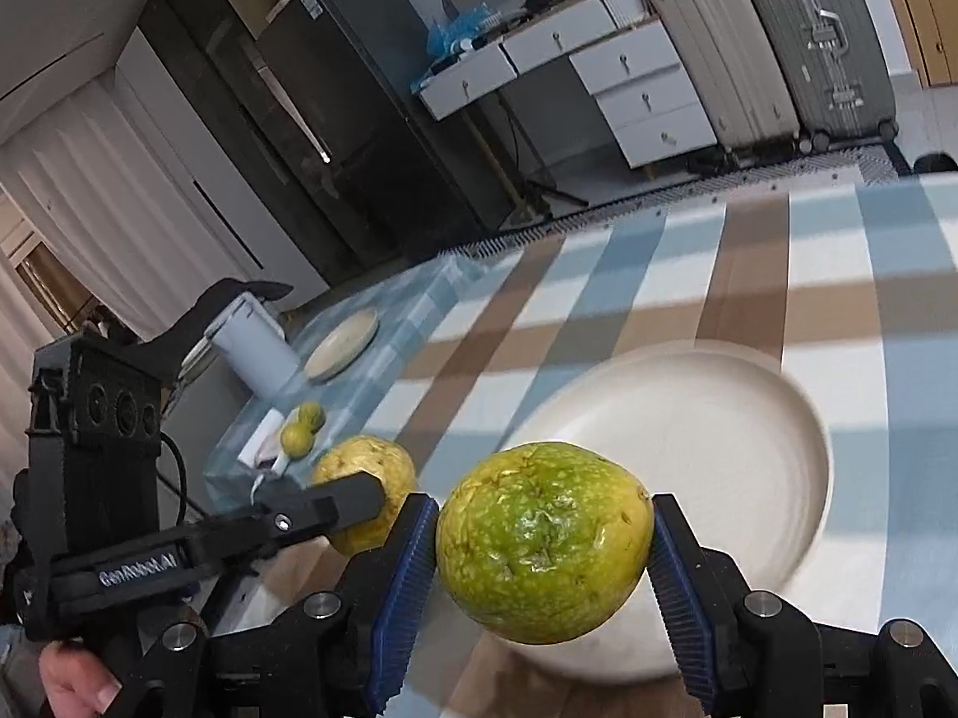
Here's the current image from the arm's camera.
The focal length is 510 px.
In this photo, the way the smoother green-yellow fruit @ (x=541, y=541) must go, left or right, to reach the plate @ (x=340, y=348) is left.
Vertical direction of the plate @ (x=340, y=348) from the smoother green-yellow fruit @ (x=541, y=541) in the frame: up
versus the smoother green-yellow fruit @ (x=541, y=541), the plate @ (x=340, y=348) in camera depth: farther
